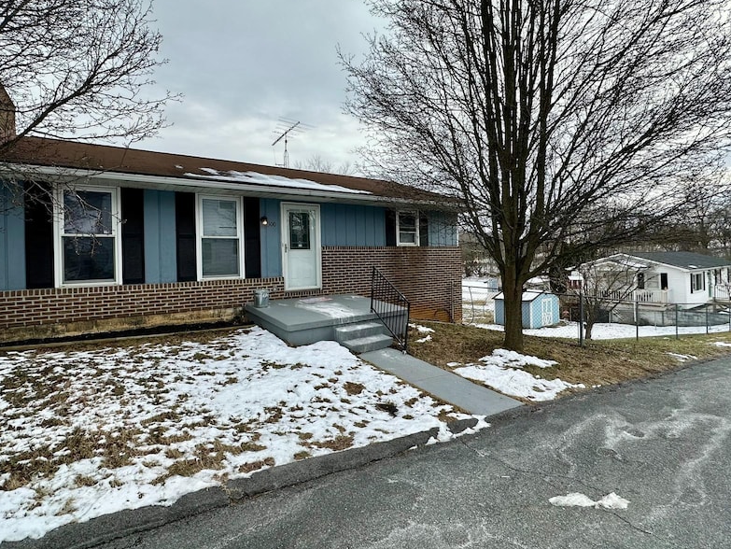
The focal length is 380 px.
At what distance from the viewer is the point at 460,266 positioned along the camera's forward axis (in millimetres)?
11582

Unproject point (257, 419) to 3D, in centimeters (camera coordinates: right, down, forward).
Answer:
(-108, 143, 390)

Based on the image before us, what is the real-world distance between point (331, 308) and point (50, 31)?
553cm

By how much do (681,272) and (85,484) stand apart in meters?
31.8

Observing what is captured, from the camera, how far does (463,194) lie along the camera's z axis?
6519 mm

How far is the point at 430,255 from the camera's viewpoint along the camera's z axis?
10.9 meters

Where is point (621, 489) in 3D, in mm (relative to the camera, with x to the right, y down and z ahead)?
(1906, 1590, 2930)

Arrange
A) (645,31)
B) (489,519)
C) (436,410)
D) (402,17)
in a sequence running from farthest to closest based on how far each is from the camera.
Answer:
(402,17) → (645,31) → (436,410) → (489,519)

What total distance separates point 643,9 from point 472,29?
2.37 meters

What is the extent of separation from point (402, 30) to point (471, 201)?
123 inches

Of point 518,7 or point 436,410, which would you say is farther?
point 518,7

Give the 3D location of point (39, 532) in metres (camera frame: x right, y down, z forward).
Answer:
(-1.90, 1.50, 2.32)

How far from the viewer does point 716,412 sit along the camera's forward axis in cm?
464

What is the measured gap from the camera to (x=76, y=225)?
6.42 metres

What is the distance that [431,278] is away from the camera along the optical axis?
35.7ft

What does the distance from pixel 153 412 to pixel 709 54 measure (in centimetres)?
808

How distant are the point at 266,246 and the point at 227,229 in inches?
34.9

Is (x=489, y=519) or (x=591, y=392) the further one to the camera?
(x=591, y=392)

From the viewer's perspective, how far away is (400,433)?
375cm

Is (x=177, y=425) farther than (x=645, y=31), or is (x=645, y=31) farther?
(x=645, y=31)

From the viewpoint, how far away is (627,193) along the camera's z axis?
585 centimetres

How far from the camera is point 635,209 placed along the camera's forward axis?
5.76 m

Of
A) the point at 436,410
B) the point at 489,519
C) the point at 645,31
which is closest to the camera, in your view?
the point at 489,519
